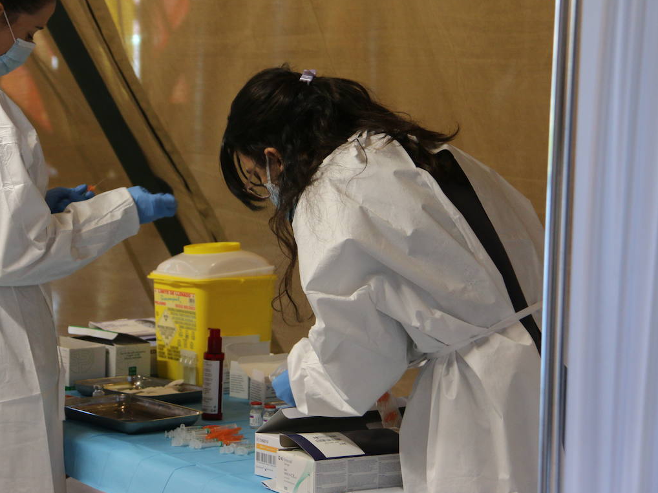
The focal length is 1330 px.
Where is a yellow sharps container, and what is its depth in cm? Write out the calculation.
Location: (208, 303)
Edge pixels: (157, 360), (254, 253)
Size in pixels = √((254 - 157)² + (360 - 253)²) = 144 px
Actual size ≈ 34.2 cm
Distance = focal length · actual size / size in pixels = 1330 · 34.2 / 144 = 315.9 cm
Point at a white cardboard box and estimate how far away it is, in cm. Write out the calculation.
Location: (119, 351)
Edge pixels: (70, 327), (150, 366)
Size in pixels = √((150 - 70)² + (366 - 327)²) = 89 px
Actual size ≈ 21.2 cm
Distance = focal length · actual size / size in pixels = 1330 · 21.2 / 89 = 316.8 cm
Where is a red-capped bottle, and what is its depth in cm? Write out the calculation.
Location: (212, 377)
Edge pixels: (212, 420), (214, 329)
Size in pixels = √((214 - 212)² + (420 - 329)²) = 91 px
Actual size ≈ 19.4 cm
Distance = focal length · actual size / size in pixels = 1330 · 19.4 / 91 = 283.5 cm
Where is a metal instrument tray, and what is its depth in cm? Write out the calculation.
Location: (128, 412)
Edge pixels: (64, 407), (198, 417)
Size in pixels = √((198 - 64)² + (417 - 407)²) = 134 px
Actual size ≈ 28.3 cm
Distance = focal length · actual size / size in pixels = 1330 · 28.3 / 134 = 280.9 cm
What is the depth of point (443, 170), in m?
2.336
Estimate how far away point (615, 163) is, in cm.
190.8
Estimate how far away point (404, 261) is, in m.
2.237
